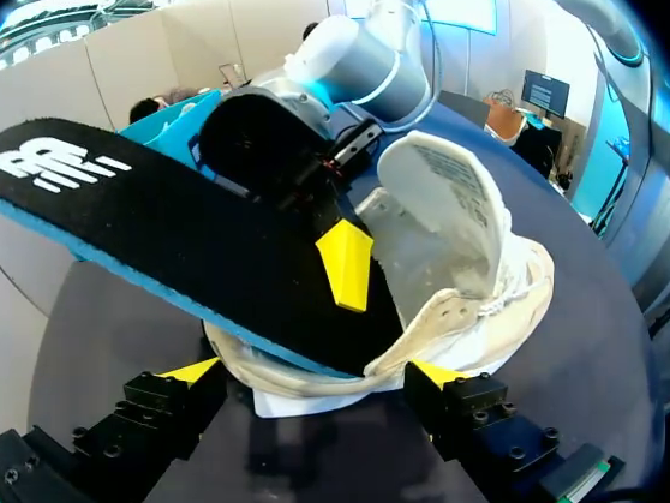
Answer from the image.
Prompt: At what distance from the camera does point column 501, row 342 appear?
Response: 14.0 centimetres

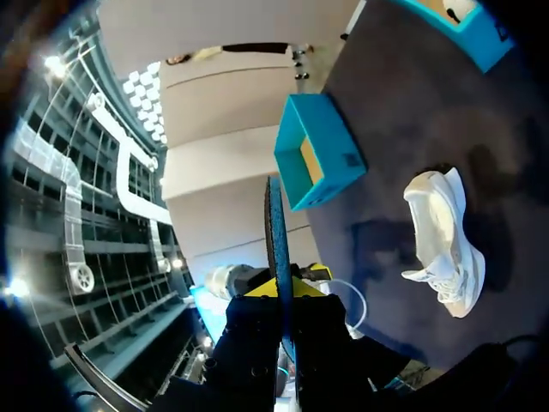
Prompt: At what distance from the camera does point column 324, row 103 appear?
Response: 49.0 centimetres

